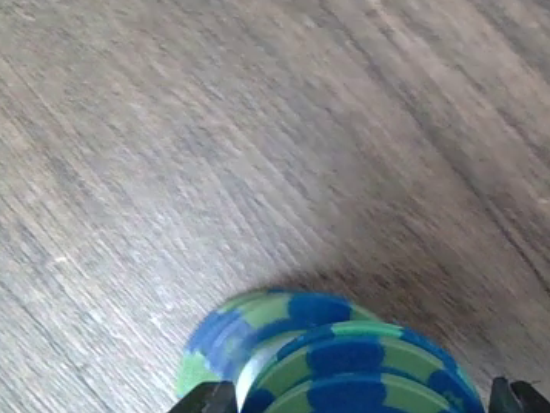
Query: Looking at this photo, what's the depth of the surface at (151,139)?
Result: 122 millimetres
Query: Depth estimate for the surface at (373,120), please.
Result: 114 millimetres
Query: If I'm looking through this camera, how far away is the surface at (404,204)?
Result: 115 millimetres
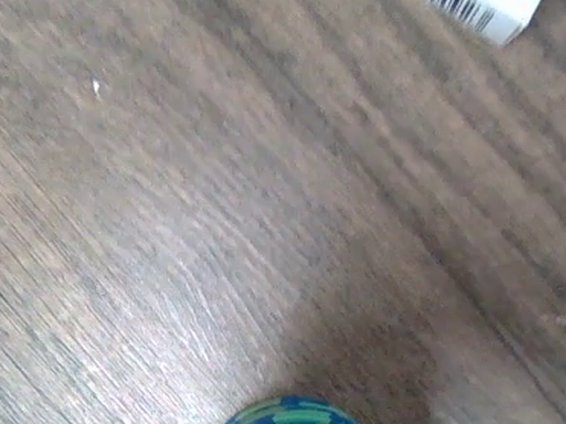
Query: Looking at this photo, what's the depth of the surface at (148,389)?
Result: 128 millimetres
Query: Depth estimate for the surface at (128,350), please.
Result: 128 millimetres
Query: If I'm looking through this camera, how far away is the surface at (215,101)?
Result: 123 millimetres
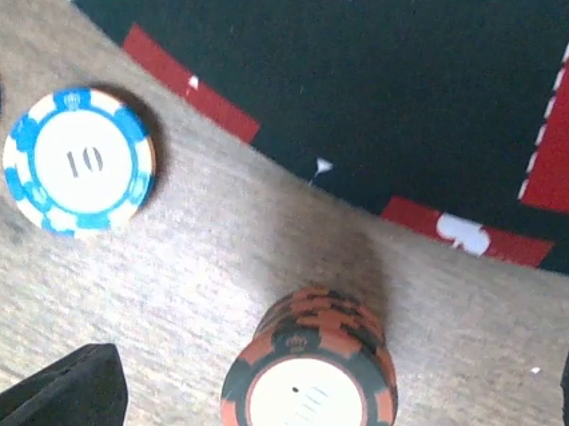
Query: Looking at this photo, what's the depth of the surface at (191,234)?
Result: 157 millimetres
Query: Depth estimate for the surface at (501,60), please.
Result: 129 millimetres
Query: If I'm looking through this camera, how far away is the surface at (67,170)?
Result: 152 millimetres
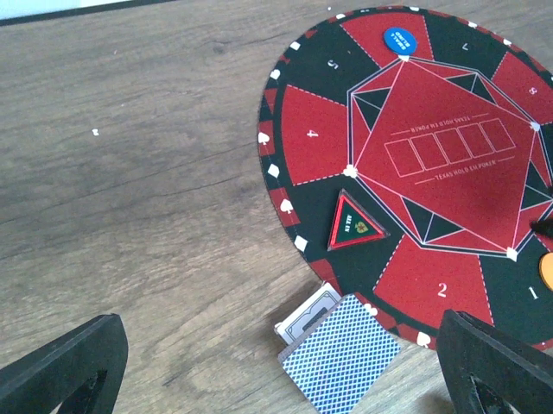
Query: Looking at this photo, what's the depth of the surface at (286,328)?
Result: 295 millimetres
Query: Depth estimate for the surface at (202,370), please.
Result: 289 millimetres
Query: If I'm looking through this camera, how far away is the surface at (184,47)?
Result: 409 millimetres
